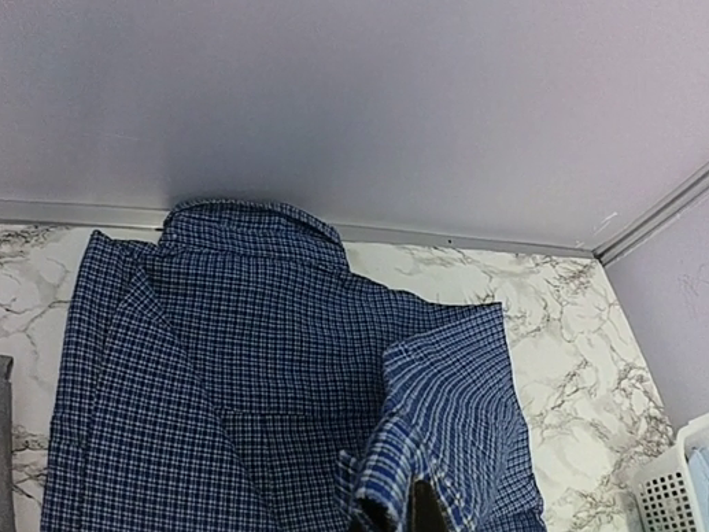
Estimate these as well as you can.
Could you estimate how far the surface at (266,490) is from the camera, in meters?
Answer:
Depth: 0.319m.
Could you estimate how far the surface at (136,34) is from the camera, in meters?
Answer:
Depth: 0.265m.
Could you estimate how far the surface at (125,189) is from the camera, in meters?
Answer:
Depth: 0.389m.
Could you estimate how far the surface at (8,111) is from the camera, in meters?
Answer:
Depth: 0.278m.
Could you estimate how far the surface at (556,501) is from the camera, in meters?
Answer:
Depth: 0.430m.
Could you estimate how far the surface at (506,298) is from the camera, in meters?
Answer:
Depth: 0.569m.
